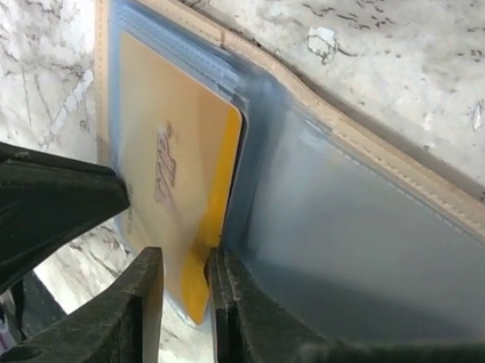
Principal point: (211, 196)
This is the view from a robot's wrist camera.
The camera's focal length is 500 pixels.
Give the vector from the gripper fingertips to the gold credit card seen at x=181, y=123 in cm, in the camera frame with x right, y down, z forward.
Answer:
(-0.2, -4.0, -0.2)
